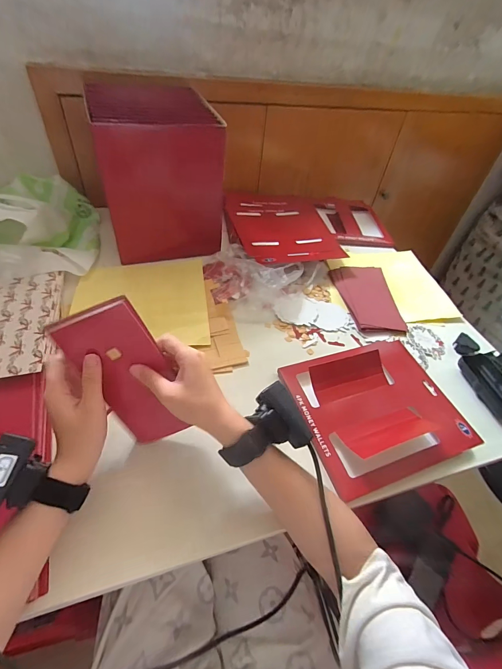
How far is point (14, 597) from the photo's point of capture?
266 millimetres

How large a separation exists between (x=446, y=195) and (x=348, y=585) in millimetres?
1250

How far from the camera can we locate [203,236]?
627mm

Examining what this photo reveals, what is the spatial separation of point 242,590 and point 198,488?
0.158 meters

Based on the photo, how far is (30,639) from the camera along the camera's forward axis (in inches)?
17.59

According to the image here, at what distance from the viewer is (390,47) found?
0.761 m

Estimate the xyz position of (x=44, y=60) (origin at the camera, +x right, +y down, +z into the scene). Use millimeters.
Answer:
(-361, -480, 558)

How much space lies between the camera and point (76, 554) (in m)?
0.325

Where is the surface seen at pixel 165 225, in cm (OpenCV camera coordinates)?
(-16.1, -20.5, 59.9)

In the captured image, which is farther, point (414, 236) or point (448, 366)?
point (414, 236)

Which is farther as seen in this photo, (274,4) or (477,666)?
(274,4)

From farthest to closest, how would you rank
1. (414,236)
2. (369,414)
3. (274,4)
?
(414,236), (274,4), (369,414)

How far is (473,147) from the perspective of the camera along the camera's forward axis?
40.75 inches

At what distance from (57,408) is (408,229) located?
4.157 ft

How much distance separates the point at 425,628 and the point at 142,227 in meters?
0.639

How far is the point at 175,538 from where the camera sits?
13.88 inches

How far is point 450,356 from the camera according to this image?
0.537m

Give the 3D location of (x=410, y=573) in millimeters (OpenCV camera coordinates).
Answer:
(274, 412, 550)

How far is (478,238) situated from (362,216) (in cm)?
66.2

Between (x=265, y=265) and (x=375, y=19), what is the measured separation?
59.0 cm

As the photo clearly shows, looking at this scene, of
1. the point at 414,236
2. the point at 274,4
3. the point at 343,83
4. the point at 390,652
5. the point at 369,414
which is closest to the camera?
the point at 390,652

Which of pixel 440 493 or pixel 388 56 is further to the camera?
pixel 388 56

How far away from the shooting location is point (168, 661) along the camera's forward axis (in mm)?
367
